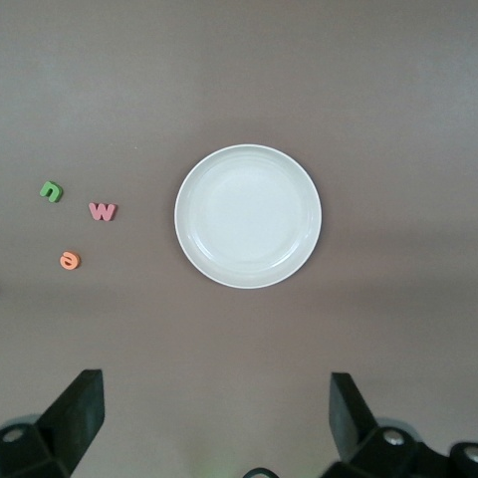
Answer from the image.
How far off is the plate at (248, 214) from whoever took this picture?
54.2 cm
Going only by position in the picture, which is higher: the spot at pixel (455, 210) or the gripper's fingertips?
the spot at pixel (455, 210)
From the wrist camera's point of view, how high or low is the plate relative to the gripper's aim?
up 5.2 cm
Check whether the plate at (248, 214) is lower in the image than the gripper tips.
no
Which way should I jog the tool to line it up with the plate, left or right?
right
